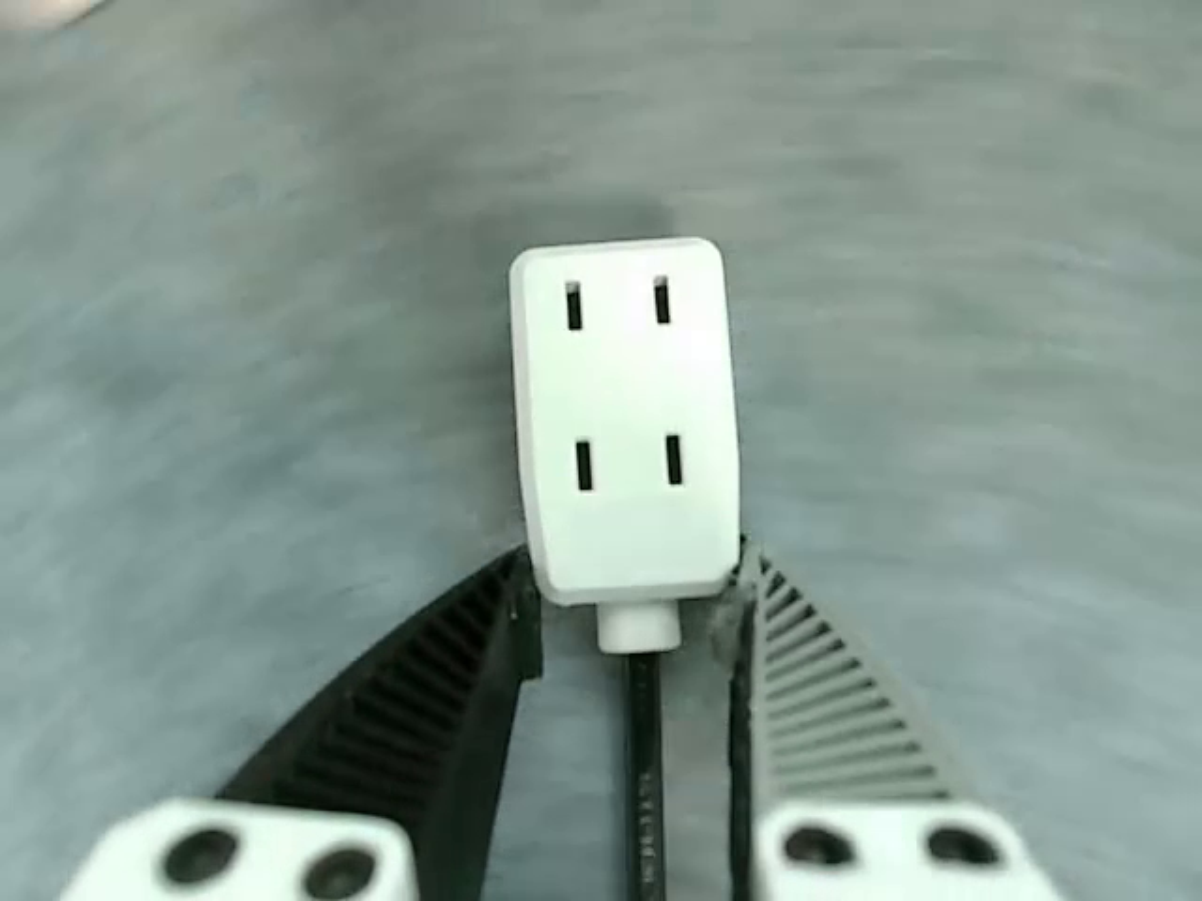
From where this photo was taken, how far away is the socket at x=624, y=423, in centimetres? 12.1 cm
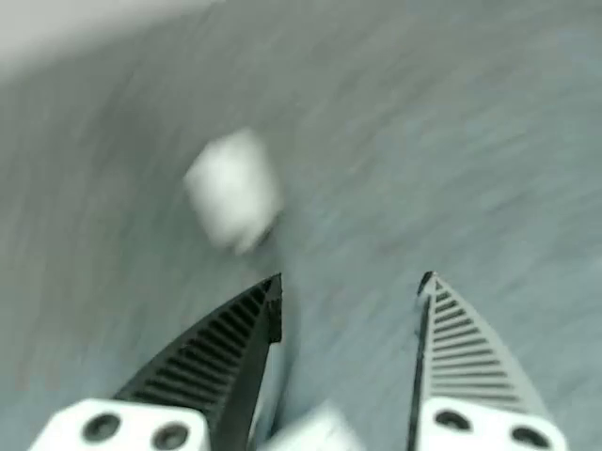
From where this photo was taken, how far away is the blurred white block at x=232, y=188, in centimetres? 22.1 cm
